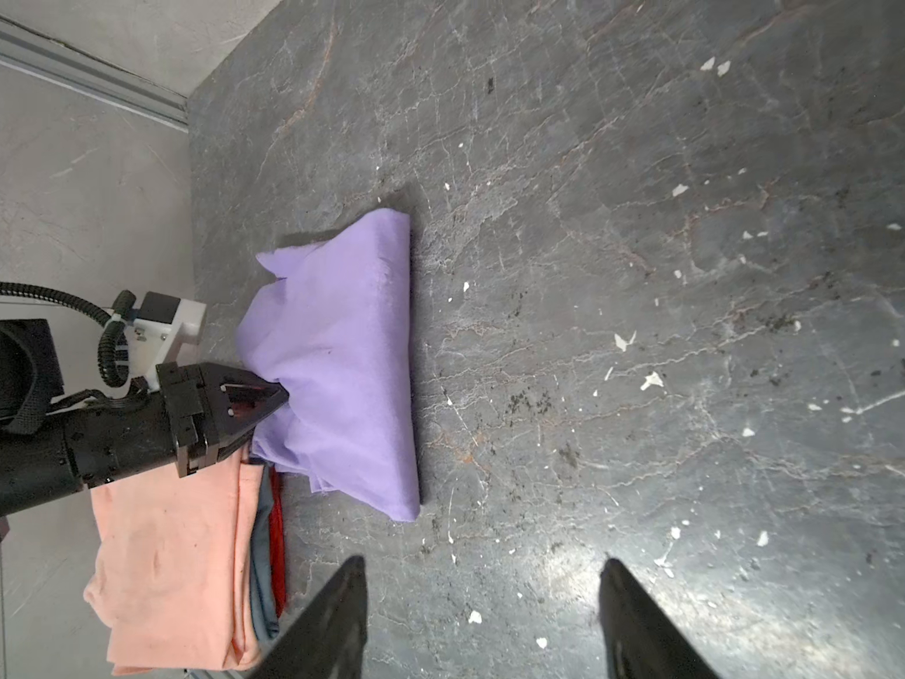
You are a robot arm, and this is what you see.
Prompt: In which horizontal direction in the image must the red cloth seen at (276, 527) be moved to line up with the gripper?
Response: right

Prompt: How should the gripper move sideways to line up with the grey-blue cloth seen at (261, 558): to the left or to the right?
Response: left

